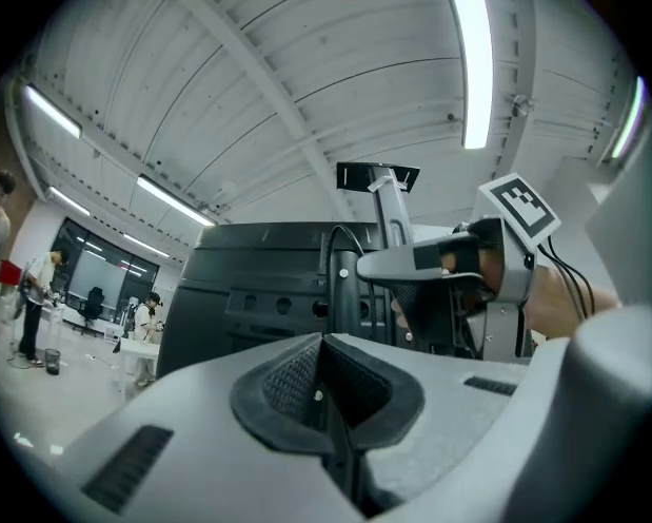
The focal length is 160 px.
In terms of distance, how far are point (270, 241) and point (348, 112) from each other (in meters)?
1.394

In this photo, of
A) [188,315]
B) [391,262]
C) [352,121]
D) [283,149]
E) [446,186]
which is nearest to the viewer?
[391,262]

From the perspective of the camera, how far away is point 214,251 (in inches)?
17.76

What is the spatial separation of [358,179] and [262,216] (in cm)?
226.3

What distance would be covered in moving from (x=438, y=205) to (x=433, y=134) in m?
1.132

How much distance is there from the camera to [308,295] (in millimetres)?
277

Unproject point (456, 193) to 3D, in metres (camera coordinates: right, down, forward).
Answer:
(1.795, -0.926, 1.739)

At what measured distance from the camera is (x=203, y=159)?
4.458 ft

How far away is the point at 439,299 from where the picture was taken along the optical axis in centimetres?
12.1

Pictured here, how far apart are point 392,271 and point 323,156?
167.5 centimetres

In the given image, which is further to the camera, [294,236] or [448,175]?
[448,175]

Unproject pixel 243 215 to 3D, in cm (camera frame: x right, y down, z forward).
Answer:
(-132.6, -74.2, 234.8)

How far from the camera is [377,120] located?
109.7 centimetres

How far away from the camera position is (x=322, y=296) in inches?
10.86

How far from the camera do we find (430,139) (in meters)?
1.176

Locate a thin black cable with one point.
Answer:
(359, 243)

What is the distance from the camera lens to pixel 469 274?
9.8 centimetres

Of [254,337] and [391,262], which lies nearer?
[391,262]
